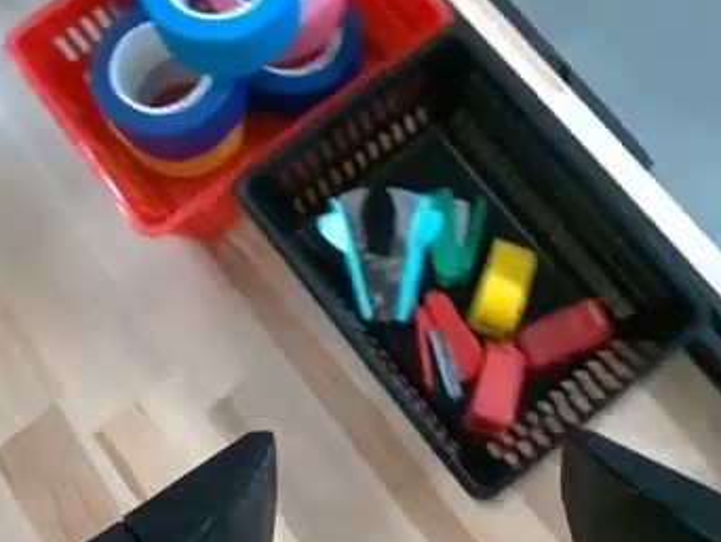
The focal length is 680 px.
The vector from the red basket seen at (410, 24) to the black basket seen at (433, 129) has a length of 0.046 m.
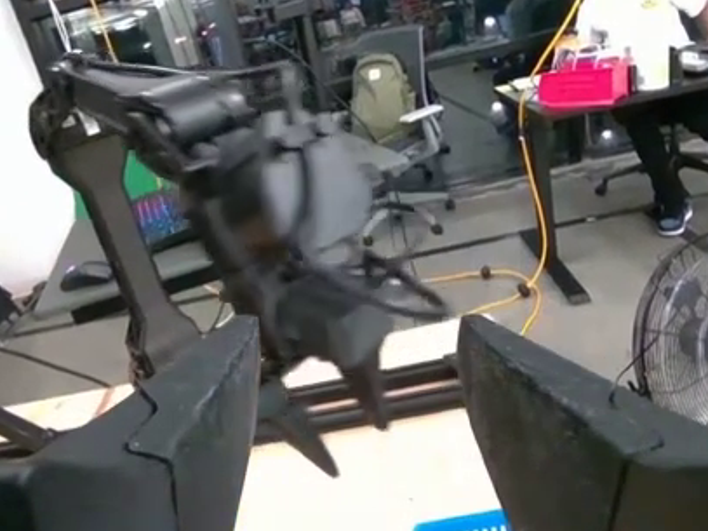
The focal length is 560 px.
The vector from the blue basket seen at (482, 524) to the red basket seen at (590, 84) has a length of 2.065 m.
